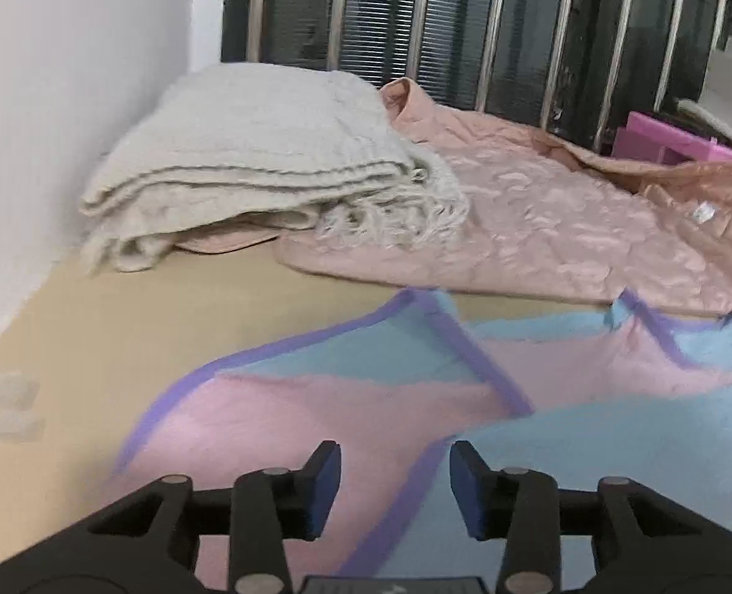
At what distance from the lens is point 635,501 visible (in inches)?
2.93

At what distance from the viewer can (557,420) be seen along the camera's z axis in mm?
223

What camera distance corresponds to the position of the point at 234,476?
0.189m

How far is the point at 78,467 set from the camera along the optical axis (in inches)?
7.15

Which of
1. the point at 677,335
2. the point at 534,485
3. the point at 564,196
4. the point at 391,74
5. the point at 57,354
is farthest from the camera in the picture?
the point at 391,74

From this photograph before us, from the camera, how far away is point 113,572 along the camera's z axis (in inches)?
2.14

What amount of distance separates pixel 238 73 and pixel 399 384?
16.65 inches

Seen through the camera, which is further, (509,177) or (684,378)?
(509,177)

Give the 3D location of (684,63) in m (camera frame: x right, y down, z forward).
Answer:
(0.670, -0.528, 0.728)

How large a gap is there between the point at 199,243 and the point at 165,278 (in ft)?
0.155

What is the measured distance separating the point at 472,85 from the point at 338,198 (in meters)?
0.544

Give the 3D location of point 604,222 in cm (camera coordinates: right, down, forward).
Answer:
(28.9, -9.7, 50.9)

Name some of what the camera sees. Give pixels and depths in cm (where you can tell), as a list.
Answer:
- barred window (521,12)
- pink quilted jacket (570,228): 46.8 cm
- table (107,339): 26.8 cm
- folded cream knitted blanket (267,166): 36.0 cm

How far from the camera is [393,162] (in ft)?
1.241

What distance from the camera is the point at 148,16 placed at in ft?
1.625

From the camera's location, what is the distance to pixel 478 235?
41.3cm

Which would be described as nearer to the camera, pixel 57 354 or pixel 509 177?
pixel 57 354

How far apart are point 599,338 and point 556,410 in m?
0.087
